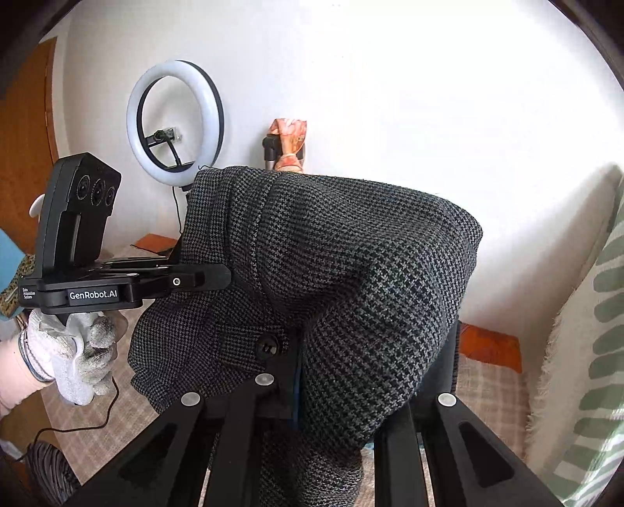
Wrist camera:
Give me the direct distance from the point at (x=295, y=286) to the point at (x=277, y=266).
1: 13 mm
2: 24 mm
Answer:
1
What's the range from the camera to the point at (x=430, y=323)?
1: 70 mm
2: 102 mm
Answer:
1
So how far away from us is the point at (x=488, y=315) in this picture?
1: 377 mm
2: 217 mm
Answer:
1
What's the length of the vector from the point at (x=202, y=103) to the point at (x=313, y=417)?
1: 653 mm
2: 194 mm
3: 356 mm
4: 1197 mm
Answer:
3
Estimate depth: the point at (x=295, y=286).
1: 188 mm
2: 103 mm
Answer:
2
